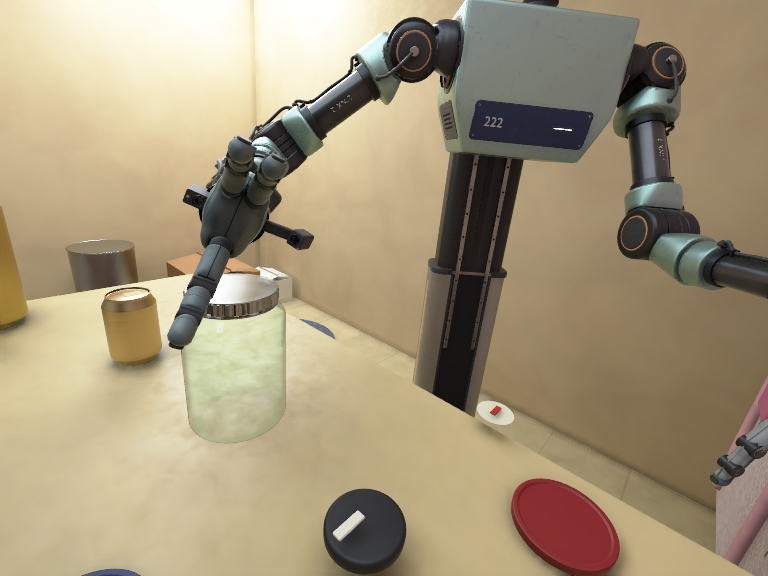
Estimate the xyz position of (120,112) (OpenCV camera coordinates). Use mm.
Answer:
(-1712, -1140, 2387)

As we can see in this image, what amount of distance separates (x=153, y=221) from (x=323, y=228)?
124.8 cm

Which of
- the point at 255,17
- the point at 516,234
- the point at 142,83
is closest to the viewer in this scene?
the point at 516,234

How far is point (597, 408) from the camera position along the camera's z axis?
172.1cm

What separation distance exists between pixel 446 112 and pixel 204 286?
0.628 m

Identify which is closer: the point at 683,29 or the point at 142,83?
the point at 683,29

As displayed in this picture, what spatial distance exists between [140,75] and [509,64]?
2715 mm

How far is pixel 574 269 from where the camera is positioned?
1.667 metres

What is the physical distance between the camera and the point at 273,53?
108.44 inches

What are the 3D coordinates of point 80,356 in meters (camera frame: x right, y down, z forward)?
(-0.478, 0.108, 0.579)

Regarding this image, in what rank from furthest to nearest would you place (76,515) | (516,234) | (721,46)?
(516,234) → (721,46) → (76,515)

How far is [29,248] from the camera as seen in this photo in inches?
88.61

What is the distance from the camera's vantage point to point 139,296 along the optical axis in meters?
0.556

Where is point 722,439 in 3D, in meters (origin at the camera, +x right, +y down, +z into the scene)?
(1.322, 0.592, 1.435)

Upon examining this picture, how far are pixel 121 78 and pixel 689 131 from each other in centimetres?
305.3

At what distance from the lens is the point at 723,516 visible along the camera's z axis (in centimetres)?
96.9

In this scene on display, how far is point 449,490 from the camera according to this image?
1.333ft

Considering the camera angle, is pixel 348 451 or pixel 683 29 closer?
pixel 348 451

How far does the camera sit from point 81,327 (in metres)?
0.662

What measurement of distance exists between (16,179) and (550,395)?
3201mm

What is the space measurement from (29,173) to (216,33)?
5.066 feet

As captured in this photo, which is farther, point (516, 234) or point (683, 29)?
point (516, 234)

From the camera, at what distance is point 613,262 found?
1.560 meters
